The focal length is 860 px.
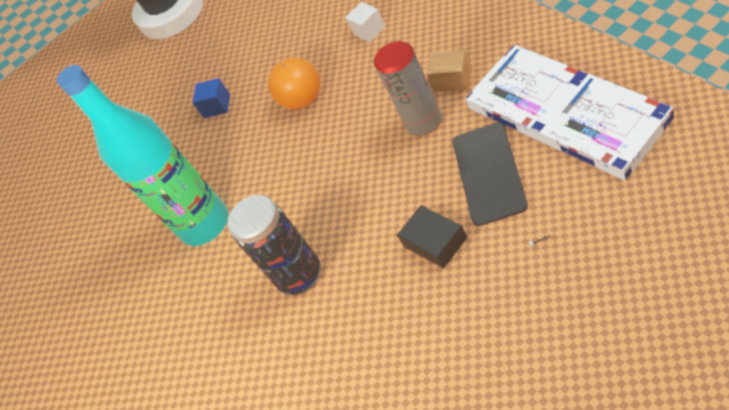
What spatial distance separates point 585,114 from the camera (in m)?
1.044

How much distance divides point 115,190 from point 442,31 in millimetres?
533

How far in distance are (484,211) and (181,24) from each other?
2.257 ft

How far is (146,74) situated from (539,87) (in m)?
0.675

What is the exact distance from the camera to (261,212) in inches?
38.65

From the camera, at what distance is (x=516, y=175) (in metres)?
1.046

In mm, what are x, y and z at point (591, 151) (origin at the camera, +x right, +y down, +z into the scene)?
(271, -64, 1009)

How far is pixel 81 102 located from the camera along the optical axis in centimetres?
98.5

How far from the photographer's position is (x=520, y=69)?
1123 mm

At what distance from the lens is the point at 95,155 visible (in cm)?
136.0

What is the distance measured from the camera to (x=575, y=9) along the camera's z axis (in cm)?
201.8

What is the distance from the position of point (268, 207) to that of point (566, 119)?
37.9 centimetres

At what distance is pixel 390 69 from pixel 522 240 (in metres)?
0.262

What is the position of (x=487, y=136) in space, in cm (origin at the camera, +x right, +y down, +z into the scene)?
(15.8, -8.9, 109.7)

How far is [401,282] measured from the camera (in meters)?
1.028

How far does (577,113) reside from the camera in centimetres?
104.9

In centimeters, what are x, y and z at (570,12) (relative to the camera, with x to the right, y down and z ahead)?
(49.2, -46.2, 201.9)

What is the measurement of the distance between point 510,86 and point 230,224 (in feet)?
1.324
